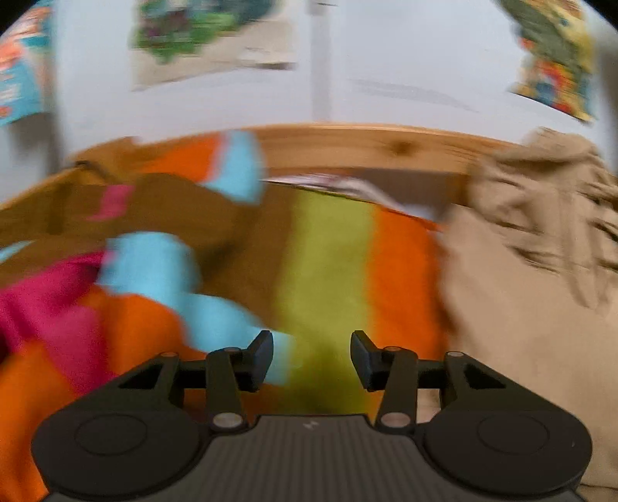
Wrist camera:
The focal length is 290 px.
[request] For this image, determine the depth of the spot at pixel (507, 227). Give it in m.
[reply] The spot at pixel (507, 227) sits about 0.290 metres away.
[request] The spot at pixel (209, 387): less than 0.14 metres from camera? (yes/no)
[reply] yes
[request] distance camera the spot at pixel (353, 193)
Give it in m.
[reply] Estimated at 0.323 metres.
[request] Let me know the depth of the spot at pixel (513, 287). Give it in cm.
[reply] Roughly 26.2 centimetres from the viewpoint.
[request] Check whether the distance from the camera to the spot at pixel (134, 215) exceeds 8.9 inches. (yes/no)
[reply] no
